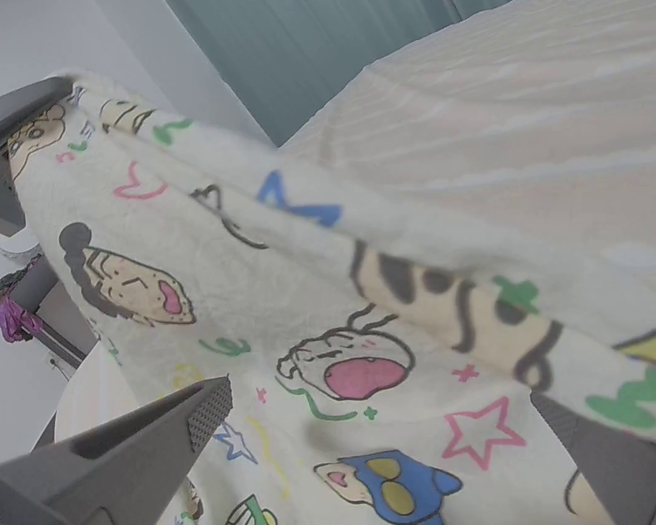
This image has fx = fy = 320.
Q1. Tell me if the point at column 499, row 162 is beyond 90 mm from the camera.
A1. yes

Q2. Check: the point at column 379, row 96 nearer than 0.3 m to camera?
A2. no

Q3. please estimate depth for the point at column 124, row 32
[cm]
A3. 161.0 cm

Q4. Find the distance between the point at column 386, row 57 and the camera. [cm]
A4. 100.9 cm

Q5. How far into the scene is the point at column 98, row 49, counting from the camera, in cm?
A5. 155.5 cm

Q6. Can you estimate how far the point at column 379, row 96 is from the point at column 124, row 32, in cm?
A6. 211.8 cm

